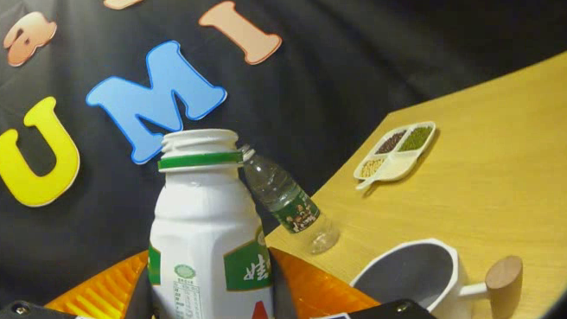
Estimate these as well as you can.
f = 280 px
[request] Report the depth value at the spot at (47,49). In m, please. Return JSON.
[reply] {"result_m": 0.604}
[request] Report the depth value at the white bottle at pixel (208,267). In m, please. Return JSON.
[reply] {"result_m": 0.094}
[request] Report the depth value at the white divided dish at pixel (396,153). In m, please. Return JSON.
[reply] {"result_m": 0.511}
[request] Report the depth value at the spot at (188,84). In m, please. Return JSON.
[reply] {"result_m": 0.726}
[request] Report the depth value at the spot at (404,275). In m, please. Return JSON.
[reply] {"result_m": 0.148}
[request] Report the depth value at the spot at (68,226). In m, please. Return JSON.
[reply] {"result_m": 0.579}
